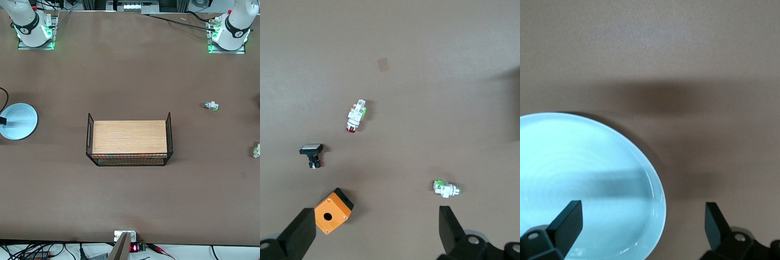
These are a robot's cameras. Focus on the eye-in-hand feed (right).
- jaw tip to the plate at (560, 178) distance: 0.093 meters
